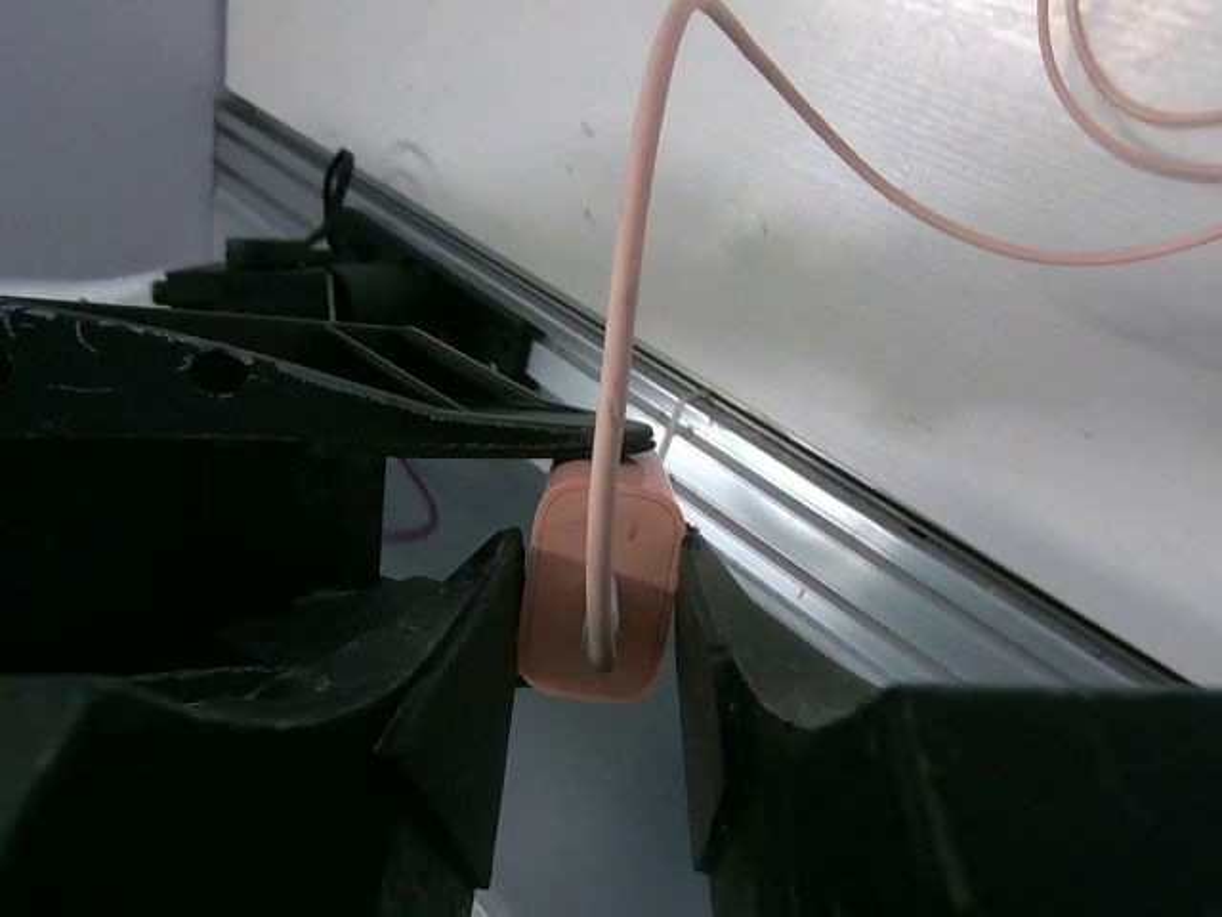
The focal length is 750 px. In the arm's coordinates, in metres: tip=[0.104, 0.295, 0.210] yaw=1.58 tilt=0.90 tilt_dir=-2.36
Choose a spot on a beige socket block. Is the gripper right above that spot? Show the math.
Beige socket block: at (652, 526)
Going straight down, the gripper lands at: (599, 548)
Error right in the picture ~ 0.015 m
Error up in the picture ~ 0.009 m
Picture right, in the arm's axes = (cos(yaw), sin(yaw)) = (cos(1.58), sin(1.58)) = (-0.009, 1.000)
Picture up, in the arm's axes = (-sin(yaw), cos(yaw)) = (-1.000, -0.009)
Move = error right * picture right + error up * picture up = 0.015 * (-0.009, 1.000) + 0.009 * (-1.000, -0.009) = (-0.009, 0.015) m
New position = tip + move = (0.104, 0.295) + (-0.009, 0.015) = (0.095, 0.310) m
Distance to move = sqrt((-0.009)**2 + 0.015**2) = 0.017 m
Lined up (within 0.02 m)? 0.017 < 0.02, so yes
